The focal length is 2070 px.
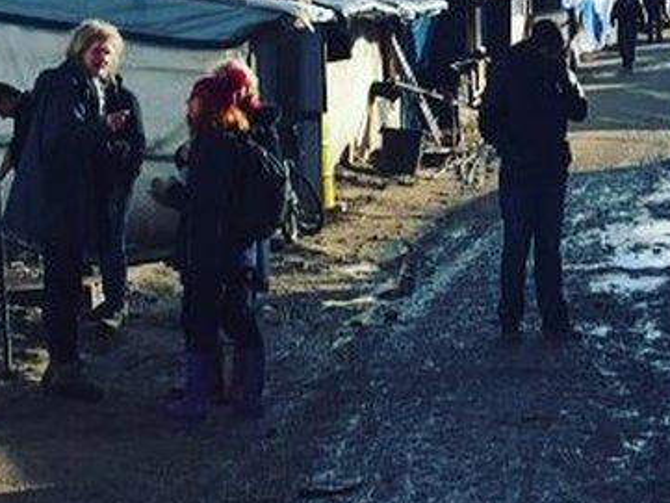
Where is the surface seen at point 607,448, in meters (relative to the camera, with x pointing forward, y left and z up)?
(9.50, -1.25, -0.91)

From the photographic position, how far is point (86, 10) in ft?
55.0

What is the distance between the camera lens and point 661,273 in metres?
15.9

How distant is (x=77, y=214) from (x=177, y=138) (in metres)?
6.05

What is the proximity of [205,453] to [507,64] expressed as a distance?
3.99 metres

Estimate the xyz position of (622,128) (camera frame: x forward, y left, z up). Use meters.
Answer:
(31.17, -4.35, 1.85)

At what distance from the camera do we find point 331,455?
943 centimetres

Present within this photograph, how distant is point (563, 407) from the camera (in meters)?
10.5

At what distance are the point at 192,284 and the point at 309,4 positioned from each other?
895 cm

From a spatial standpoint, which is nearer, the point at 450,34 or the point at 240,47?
the point at 240,47

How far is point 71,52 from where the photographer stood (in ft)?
35.4

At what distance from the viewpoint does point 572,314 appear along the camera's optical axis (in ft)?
45.6

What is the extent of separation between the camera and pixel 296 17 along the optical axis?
1680 cm

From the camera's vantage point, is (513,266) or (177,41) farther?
(177,41)

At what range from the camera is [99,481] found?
9.00m

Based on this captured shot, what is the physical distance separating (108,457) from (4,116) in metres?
3.23

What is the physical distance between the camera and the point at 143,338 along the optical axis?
42.4ft

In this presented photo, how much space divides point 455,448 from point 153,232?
25.3 feet

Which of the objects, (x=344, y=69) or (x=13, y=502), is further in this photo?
(x=344, y=69)

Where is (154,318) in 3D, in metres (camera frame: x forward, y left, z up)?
(13.65, 1.17, -0.43)

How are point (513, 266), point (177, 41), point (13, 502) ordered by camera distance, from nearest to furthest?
1. point (13, 502)
2. point (513, 266)
3. point (177, 41)

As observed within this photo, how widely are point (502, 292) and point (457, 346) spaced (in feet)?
1.97

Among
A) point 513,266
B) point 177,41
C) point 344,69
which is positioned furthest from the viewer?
point 344,69
